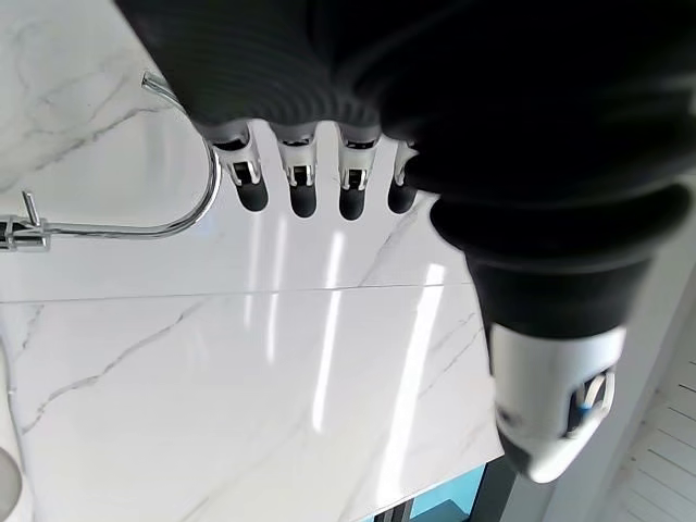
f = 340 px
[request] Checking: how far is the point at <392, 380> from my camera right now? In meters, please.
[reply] 0.934 m, roughly.
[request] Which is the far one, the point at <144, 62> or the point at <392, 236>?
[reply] The point at <392, 236> lies farther out.
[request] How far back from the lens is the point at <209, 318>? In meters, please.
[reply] That's 0.625 m.
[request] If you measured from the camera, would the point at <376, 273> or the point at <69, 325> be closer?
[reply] The point at <69, 325>, it seems.
